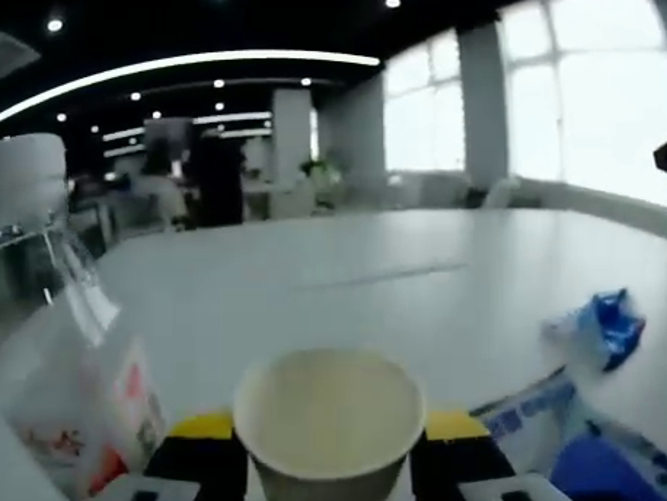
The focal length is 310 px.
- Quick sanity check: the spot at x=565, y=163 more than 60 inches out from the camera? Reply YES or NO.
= YES
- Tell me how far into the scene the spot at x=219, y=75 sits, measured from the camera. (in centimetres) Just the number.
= 435.8
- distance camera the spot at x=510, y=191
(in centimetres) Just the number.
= 138.9
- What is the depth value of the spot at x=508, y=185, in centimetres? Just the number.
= 134.0
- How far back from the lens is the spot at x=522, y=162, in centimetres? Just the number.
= 242.6
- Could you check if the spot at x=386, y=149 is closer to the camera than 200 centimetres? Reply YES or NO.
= NO
